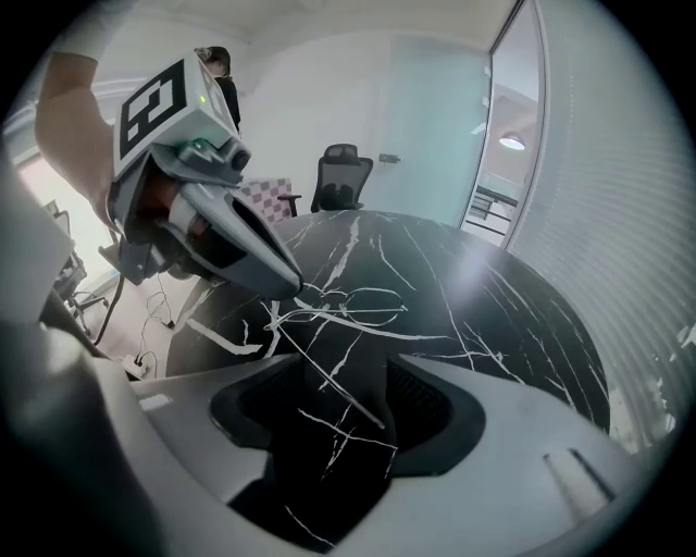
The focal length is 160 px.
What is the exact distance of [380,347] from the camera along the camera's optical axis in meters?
0.145

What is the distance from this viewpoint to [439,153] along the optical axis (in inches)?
46.87

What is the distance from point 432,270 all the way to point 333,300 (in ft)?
0.613

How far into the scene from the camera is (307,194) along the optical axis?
183.2 cm

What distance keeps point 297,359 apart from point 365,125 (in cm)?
191.6

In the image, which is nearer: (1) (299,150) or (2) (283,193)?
(2) (283,193)

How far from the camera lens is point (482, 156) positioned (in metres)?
1.054

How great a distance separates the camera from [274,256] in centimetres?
11.0

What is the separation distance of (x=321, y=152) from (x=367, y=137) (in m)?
0.525

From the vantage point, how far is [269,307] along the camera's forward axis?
17.2 centimetres

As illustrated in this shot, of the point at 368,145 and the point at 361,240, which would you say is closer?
the point at 361,240

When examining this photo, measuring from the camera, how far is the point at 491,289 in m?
0.235

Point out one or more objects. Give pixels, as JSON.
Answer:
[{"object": "black white-veined marble table", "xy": [511, 327]}, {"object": "thin wire-framed glasses", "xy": [349, 305]}]

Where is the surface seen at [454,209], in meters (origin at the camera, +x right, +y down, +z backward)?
(1.068, -0.663, -1.411)

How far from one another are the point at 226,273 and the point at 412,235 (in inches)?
16.38

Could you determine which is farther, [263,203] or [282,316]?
[263,203]

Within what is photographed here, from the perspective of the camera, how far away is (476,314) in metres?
0.185

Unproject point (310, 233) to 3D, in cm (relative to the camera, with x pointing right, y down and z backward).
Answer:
(-8.4, -9.5, -35.8)
